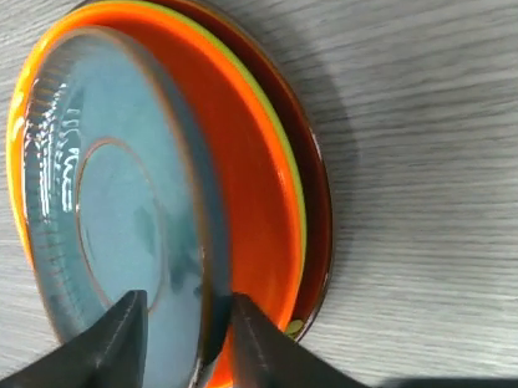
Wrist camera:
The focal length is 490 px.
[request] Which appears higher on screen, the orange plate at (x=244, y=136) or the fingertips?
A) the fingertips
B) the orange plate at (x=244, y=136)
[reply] B)
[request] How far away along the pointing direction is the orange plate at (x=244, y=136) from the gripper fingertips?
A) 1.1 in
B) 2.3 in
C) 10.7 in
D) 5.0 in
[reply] A)
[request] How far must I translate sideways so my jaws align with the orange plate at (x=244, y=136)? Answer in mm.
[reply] right 17 mm
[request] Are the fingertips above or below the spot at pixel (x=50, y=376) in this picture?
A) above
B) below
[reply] A)
